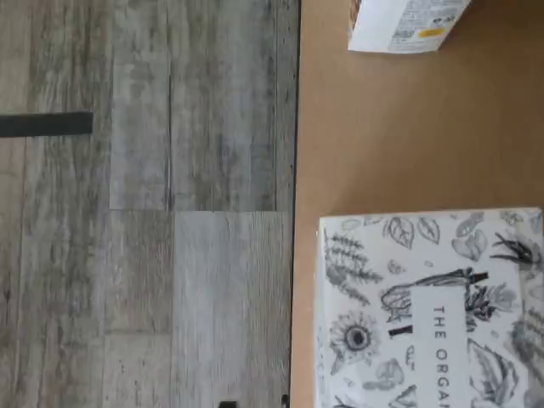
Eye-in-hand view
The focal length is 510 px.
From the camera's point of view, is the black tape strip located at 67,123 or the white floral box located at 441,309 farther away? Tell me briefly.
That's the black tape strip.

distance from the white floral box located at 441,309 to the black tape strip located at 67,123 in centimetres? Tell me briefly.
Just about 36.6 centimetres.

